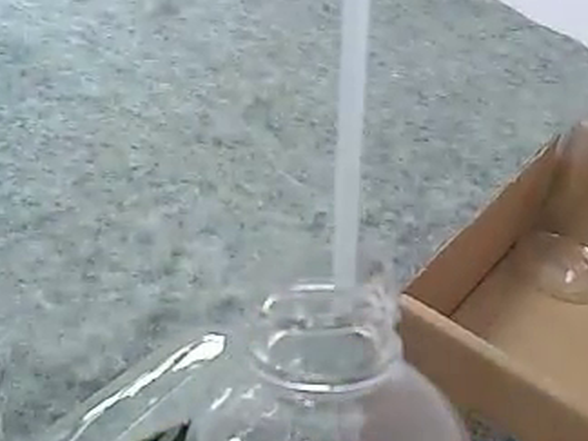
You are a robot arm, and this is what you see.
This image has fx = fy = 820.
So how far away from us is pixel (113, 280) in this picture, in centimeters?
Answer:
30 cm.
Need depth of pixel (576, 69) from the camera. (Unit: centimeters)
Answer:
49 cm.
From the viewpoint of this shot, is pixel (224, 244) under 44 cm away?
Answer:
Yep.
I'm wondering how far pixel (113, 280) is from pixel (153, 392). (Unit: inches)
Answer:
2 in.
